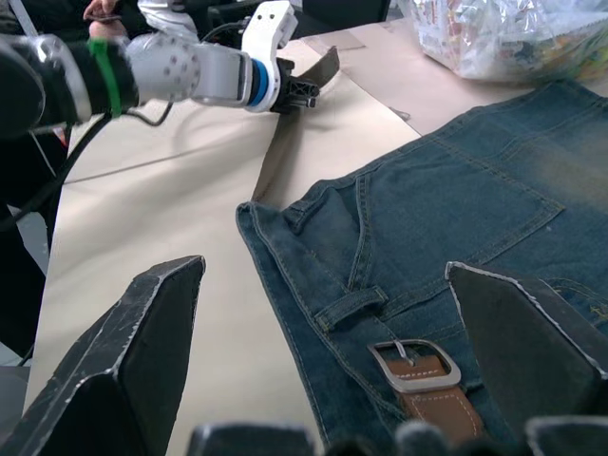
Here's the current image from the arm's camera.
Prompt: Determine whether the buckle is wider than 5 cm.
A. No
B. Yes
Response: A.

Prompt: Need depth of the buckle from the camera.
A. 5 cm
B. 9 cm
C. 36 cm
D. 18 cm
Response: D.

